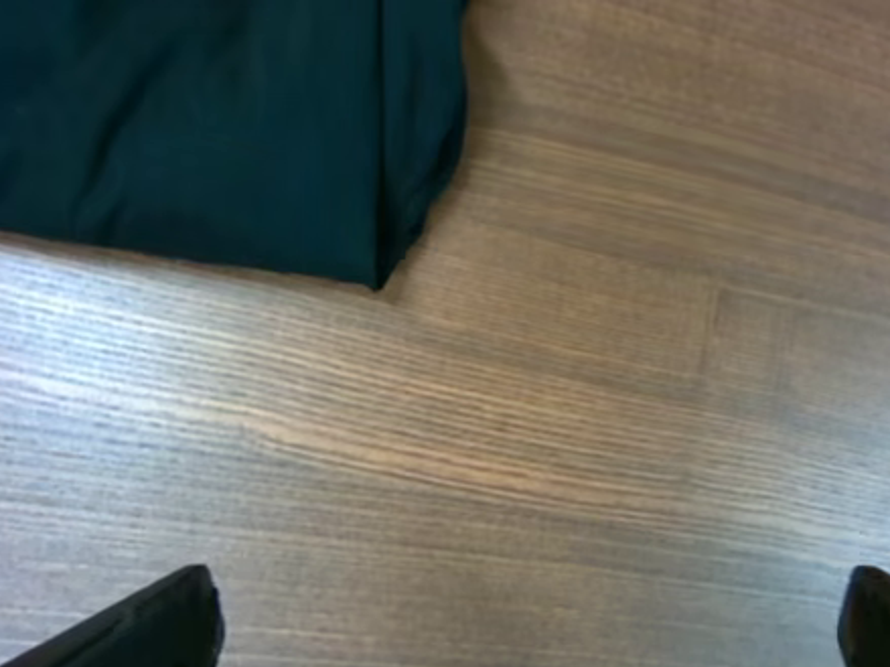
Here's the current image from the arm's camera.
### Give me the in-plane correction for aiming the gripper at the black garment at <207, 130>.
Left: 9.5 centimeters / up: 5.0 centimeters

### Distance the end effector must still advance to draw level with the black garment at <207, 130>?
About 13.0 centimeters

